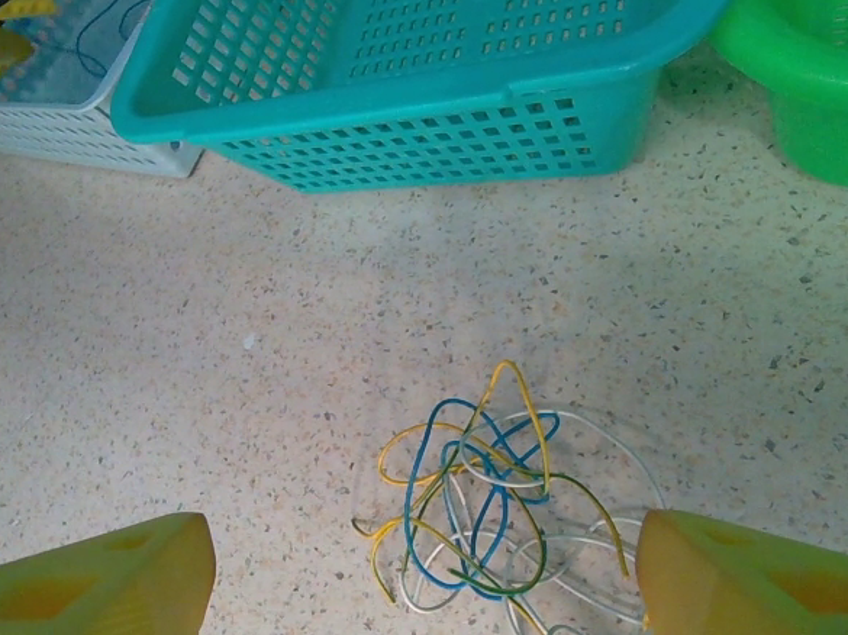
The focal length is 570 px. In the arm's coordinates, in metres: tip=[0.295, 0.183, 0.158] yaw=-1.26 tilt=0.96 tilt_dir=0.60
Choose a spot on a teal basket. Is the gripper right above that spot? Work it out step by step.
Teal basket: at (524, 71)
Spot straight below the gripper: (567, 571)
Gap right in the image ≈ 0.022 m (measured parallel to the ground, though from here the point appears left of the landing spot)
Gap up in the image ≈ 0.136 m
Image right, in the arm's axes = (cos(yaw), sin(yaw)) = (cos(-1.26), sin(-1.26)) = (0.306, -0.952)
Image up, in the arm's axes = (-sin(yaw), cos(yaw)) = (0.952, 0.306)
Move = gap right × image right + gap up × image up = 0.022 × (0.306, -0.952) + 0.136 × (0.952, 0.306) = (0.136, 0.021) m
Goal = tip + move = (0.295, 0.183) + (0.136, 0.021) = (0.431, 0.204) m
Distance to move = √(0.136² + 0.021²) = 0.138 m
Lined up (within 0.02 m)? 0.138 ≥ 0.02, so no
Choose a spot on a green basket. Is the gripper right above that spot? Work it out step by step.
Green basket: at (800, 34)
Spot straight below the gripper: (567, 571)
Gap right in the image ≈ 0.094 m
Gap up in the image ≈ 0.130 m
Image right, in the arm's axes = (cos(yaw), sin(yaw)) = (cos(-1.26), sin(-1.26)) = (0.306, -0.952)
Image up, in the arm's axes = (-sin(yaw), cos(yaw)) = (0.952, 0.306)
Move = gap right × image right + gap up × image up = 0.094 × (0.306, -0.952) + 0.130 × (0.952, 0.306) = (0.153, -0.050) m
Goal = tip + move = (0.295, 0.183) + (0.153, -0.050) = (0.448, 0.133) m
Distance to move = √(0.153² + (-0.050)²) = 0.161 m
Lined up (within 0.02 m)? 0.161 ≥ 0.02, so no
